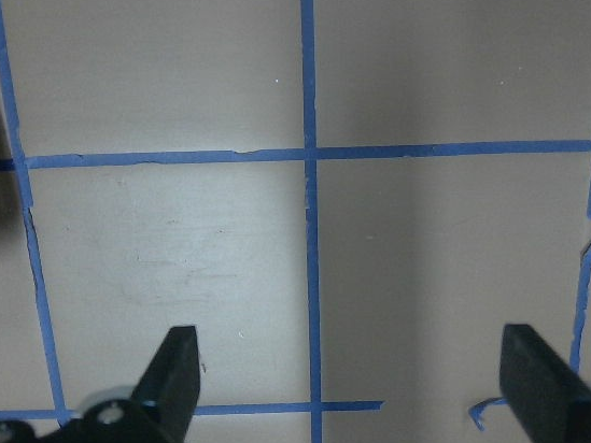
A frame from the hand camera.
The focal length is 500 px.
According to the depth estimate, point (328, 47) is 39.7 cm from the camera.
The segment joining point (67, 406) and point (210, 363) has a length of 14.4 cm.
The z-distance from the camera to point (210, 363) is 47.0 cm.
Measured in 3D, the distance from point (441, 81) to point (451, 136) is 4.5 cm.
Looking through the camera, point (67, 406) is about 48.4 cm away.
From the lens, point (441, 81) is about 40.1 cm away.
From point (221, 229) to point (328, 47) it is 17.5 cm.
